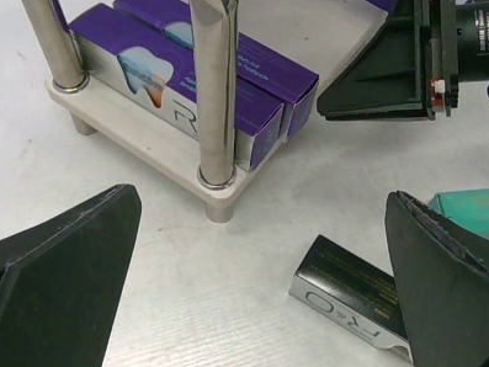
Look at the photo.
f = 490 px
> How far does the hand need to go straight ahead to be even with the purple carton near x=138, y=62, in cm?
Around 20 cm.
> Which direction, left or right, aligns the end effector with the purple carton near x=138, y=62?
Left.
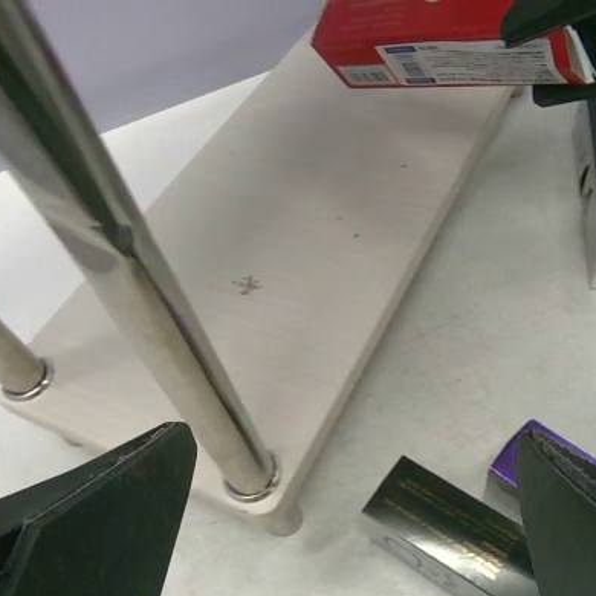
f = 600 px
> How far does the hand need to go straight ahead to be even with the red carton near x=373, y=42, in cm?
Around 31 cm.
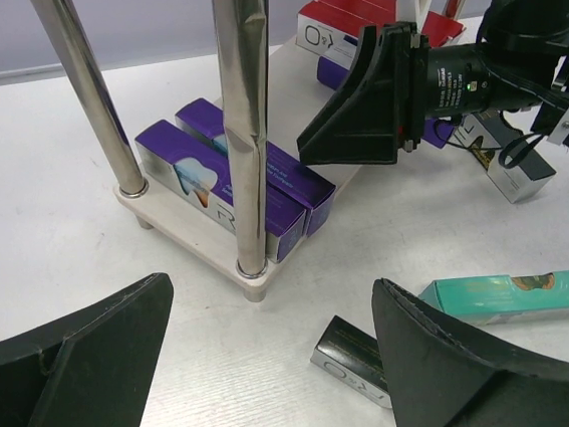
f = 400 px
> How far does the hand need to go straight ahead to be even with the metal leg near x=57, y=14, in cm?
Around 18 cm.
